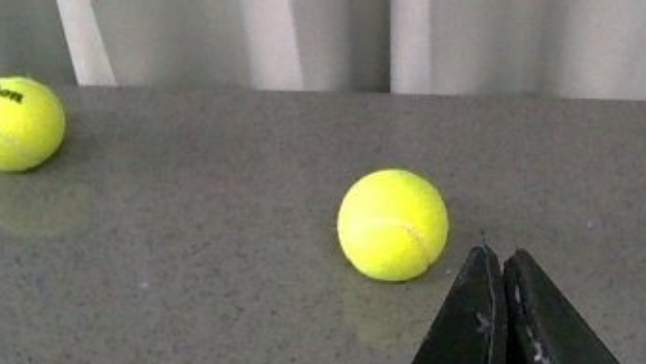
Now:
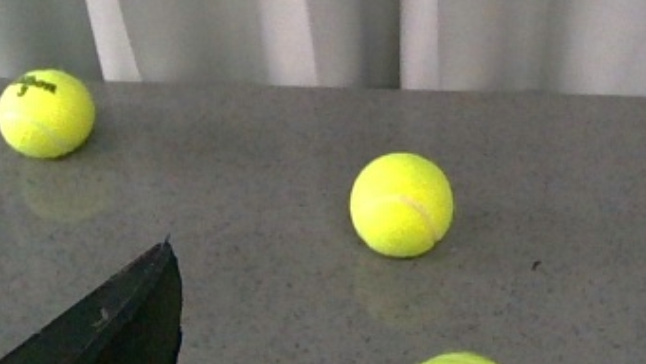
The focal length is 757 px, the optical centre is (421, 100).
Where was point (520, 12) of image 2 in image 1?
[515, 12]
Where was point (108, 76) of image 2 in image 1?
[82, 79]
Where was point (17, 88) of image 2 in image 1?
out of view
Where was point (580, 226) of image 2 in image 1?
[582, 244]
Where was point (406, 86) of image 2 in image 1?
[396, 89]
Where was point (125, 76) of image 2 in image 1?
[100, 79]
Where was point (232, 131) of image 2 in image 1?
[212, 140]
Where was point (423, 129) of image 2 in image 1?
[415, 137]
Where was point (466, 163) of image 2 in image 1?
[461, 175]
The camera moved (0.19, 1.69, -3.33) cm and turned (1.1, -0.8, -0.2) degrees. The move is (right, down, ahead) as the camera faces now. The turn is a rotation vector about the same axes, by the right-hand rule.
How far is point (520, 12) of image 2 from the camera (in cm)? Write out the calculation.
Same point in image 1: (515, 12)
Lens distortion: small
Without the rotation = (515, 12) rotated by (-1.1, 0.8, 0.2) degrees = (526, 27)
Parallax in y = 27 - 12 = 15 px
Pixels from centre = 27 - 100 = -73 px
Depth = (focal length · move down - pixels from centre · move ahead) / parallax = (757 · 1.69 - (-73) · (-3.33)) / 15 = (1279.33 - 243.09) / 15 = 1036.24 / 15 = 69.1 cm
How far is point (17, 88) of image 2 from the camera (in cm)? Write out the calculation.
Same point in image 1: out of view, so can't triangulate
Estimated depth ≈ 57.3 cm
